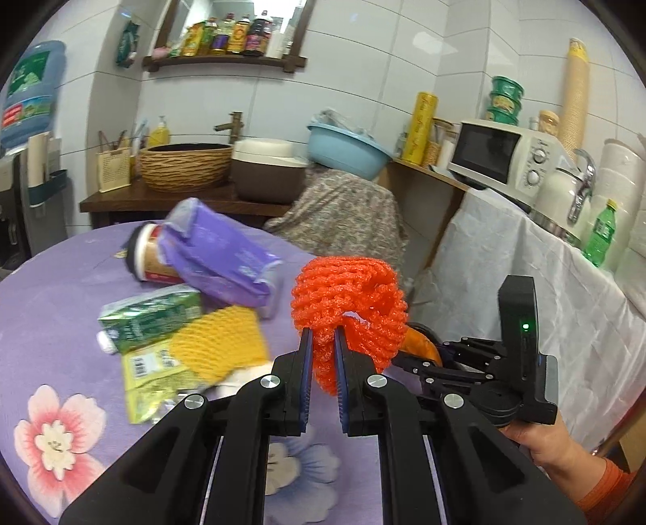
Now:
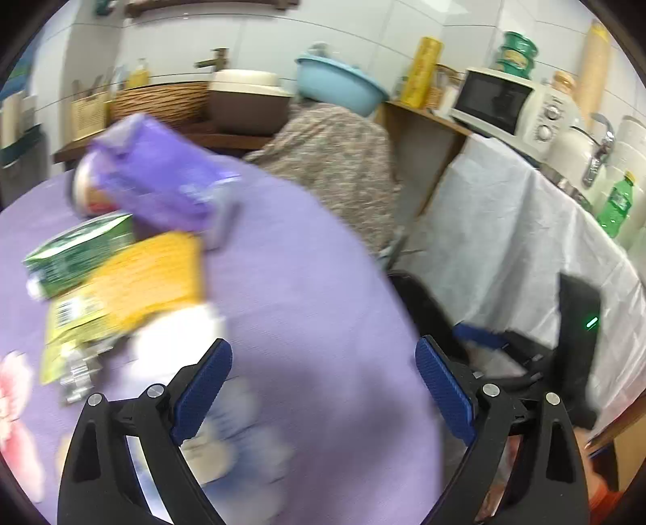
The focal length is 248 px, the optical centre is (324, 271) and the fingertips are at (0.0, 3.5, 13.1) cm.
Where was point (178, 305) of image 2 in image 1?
[252, 364]
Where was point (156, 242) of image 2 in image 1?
[222, 315]
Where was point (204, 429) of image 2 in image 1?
[278, 449]
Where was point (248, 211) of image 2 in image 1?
[288, 284]
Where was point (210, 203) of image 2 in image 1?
[267, 285]
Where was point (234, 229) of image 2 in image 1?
[281, 301]
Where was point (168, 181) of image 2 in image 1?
[228, 263]
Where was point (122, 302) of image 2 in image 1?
[202, 362]
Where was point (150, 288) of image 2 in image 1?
[225, 351]
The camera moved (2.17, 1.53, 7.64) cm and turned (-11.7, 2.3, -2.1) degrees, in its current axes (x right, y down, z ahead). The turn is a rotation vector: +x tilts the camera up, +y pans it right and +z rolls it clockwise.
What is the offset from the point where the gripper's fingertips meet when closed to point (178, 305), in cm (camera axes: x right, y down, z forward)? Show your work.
In image 1: (252, 364)
Lens distortion: too large to triangulate
Estimated depth ≈ 14.6 cm
Right of the camera ≈ -9.8 cm
Down from the camera ≈ 2.3 cm
From the fingertips = (right, down, depth) − fingertips = (-9.8, 2.3, 14.6) − (0.0, 3.5, 13.1) = (-9.8, -1.2, 1.5) cm
Would closing now pinch that exact spot? no
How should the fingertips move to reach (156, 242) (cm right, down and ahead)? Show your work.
In image 1: (222, 315)
Lens distortion: too large to triangulate
Estimated depth ≈ 17.0 cm
Right of the camera ≈ -13.8 cm
Down from the camera ≈ -2.4 cm
From the fingertips = (right, down, depth) − fingertips = (-13.8, -2.4, 17.0) − (0.0, 3.5, 13.1) = (-13.8, -5.9, 3.9) cm
Would closing now pinch that exact spot? no
